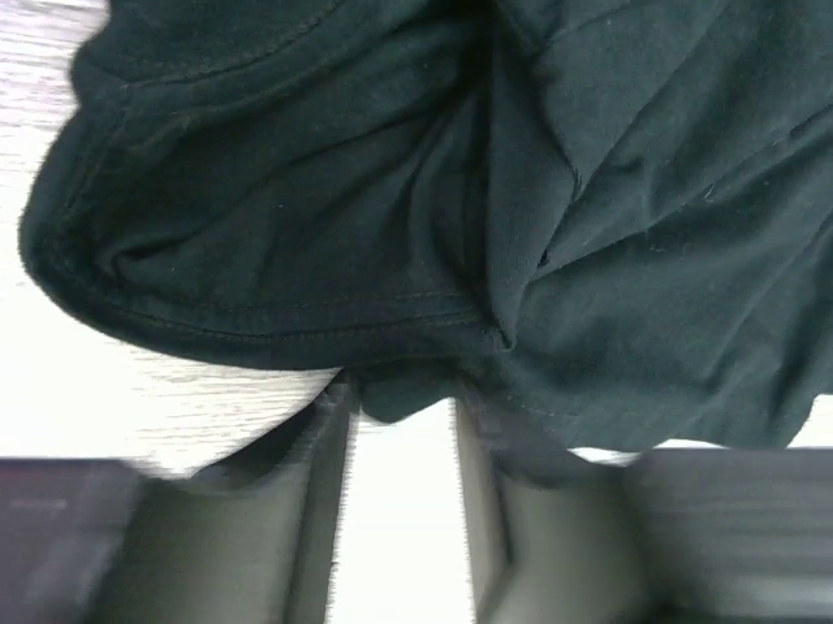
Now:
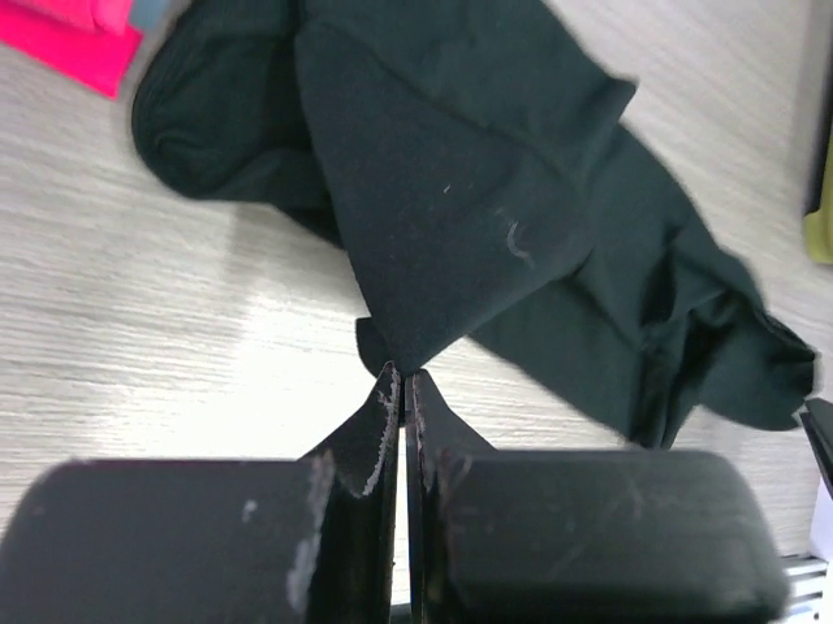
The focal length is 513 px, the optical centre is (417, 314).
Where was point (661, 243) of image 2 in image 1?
out of view
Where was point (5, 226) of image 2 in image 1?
out of view
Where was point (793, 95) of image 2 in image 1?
out of view
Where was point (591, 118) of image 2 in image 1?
out of view
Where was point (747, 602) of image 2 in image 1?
on the gripper
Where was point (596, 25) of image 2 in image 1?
out of view
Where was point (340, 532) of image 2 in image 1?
on the gripper
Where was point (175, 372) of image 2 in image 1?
out of view
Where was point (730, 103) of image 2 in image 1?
out of view
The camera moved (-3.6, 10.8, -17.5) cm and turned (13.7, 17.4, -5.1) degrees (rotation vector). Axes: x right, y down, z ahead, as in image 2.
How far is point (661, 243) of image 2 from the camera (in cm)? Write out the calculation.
Match in image 1: out of view, so can't triangulate
Depth by eye ≈ 41.8 cm
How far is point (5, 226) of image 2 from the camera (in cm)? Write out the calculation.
Match in image 1: out of view, so can't triangulate
Depth by eye ≈ 22.2 cm
